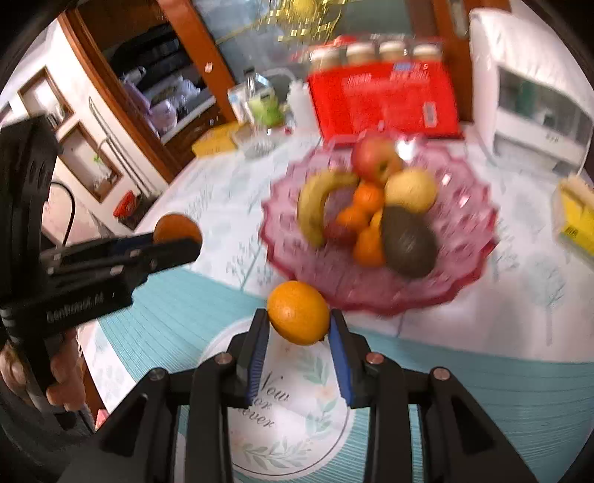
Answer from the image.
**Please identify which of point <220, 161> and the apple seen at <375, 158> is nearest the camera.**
Going with the apple seen at <375, 158>.

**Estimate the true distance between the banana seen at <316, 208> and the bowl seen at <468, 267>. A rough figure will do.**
Somewhere around 179 millimeters.

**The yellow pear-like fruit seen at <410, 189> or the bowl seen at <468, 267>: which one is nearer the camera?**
The bowl, it seems.

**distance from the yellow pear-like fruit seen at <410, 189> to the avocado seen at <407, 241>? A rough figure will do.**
72 millimeters or so.

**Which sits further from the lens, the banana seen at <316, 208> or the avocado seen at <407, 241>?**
That would be the banana.

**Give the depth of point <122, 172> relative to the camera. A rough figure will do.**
1197 millimeters, roughly.

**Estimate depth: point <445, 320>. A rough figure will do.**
Point <445, 320> sits about 198 millimeters away.

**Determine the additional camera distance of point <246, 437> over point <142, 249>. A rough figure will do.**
Estimated 77 millimeters.

